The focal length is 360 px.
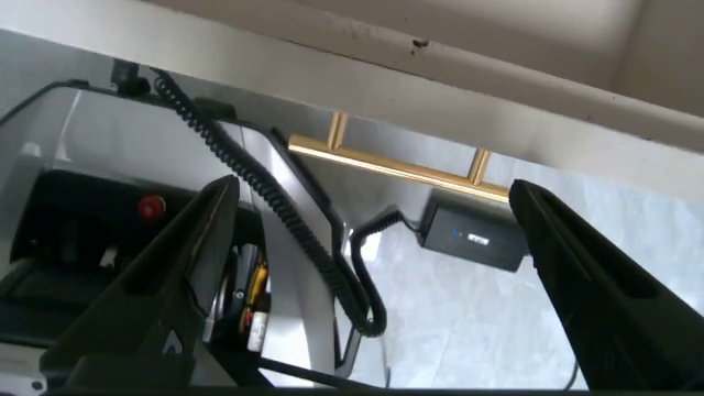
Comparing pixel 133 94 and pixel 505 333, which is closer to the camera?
pixel 133 94

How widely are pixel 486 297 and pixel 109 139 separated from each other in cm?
74.2

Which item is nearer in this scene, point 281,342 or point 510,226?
point 281,342

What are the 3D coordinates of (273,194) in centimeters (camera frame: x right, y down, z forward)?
(-8.9, -0.1, 42.7)

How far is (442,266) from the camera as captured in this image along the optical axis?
29.48 inches

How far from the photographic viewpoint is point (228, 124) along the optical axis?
41.2cm

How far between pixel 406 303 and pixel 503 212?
0.280 m

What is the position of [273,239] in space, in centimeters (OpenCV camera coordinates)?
(-9.5, 5.6, 45.6)

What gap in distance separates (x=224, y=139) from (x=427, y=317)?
60.0 cm

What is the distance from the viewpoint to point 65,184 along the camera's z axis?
44.7 cm

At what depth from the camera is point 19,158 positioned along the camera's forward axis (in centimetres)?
42.8

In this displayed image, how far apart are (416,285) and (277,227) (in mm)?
422

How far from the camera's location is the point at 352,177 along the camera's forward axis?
0.697 m

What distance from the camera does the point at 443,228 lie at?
2.367 feet

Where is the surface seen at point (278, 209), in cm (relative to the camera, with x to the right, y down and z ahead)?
(-8.3, 1.7, 43.0)

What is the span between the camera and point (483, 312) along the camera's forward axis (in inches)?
30.95

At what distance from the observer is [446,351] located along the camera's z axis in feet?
2.721

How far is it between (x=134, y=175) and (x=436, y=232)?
20.99 inches

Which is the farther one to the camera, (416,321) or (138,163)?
(416,321)

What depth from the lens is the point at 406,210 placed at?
0.722 m
